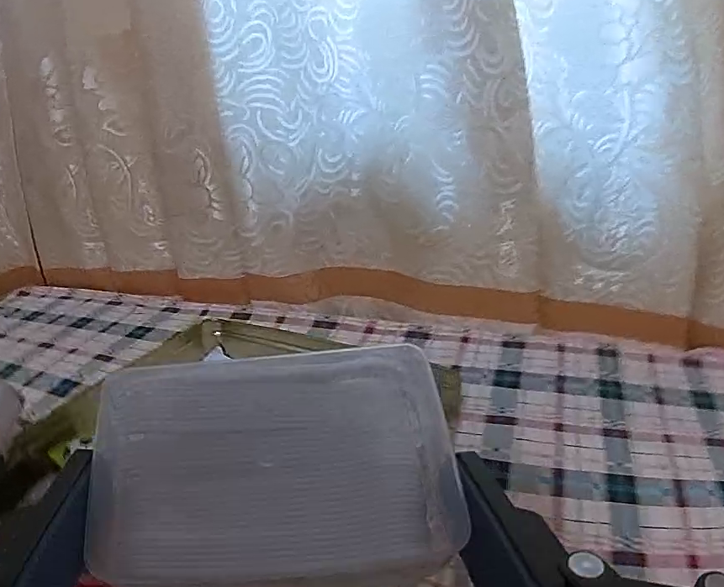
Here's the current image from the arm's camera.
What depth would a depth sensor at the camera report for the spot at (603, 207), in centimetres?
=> 38.9 cm.
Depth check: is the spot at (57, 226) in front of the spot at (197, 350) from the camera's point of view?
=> No.
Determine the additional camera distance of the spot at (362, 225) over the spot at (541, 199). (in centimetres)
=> 7.1 cm.
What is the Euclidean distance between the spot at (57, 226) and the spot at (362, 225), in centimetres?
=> 37.6 cm.
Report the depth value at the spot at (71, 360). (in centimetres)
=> 41.7 cm.
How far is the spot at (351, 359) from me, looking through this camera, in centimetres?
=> 12.3 cm.
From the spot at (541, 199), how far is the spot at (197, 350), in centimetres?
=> 30.2 cm.
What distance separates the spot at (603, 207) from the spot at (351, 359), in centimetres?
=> 34.5 cm.
